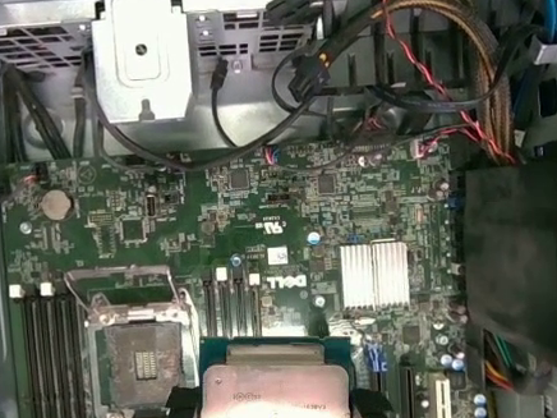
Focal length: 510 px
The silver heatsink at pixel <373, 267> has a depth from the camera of 336 mm.
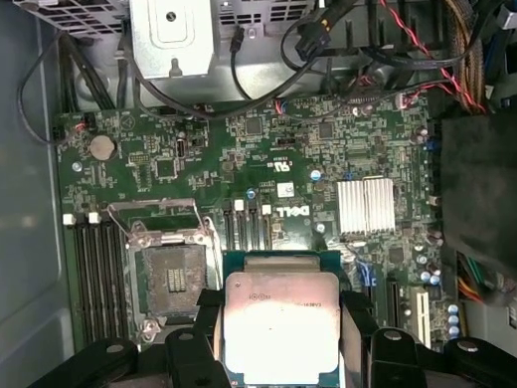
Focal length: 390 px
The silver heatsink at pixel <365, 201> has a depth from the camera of 316 mm.
